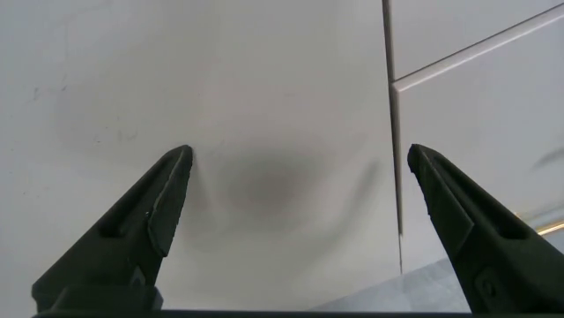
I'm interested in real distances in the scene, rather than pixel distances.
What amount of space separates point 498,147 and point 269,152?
0.601 feet

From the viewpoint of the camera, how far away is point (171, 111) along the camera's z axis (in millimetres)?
123

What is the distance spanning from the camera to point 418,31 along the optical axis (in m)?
0.13

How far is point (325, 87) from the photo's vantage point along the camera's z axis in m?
0.14

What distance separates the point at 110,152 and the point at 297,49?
0.09 m

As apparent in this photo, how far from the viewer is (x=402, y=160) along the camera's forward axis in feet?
0.64

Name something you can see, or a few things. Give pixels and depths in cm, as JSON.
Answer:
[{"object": "door panel", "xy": [264, 106], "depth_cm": 13.4}]

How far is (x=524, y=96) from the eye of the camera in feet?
0.59

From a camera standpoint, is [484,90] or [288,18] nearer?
[288,18]

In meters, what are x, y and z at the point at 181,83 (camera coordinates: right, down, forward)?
(-0.039, -0.030, 0.115)

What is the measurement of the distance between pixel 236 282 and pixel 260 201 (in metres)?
0.12

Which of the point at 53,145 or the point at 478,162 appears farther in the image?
the point at 478,162

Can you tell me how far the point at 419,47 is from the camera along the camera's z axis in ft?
0.44

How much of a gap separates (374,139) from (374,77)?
0.04m

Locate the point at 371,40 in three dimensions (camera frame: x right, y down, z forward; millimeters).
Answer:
(41, -51, 125)

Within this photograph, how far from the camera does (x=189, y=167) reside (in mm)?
145

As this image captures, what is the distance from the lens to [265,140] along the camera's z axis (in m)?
0.15
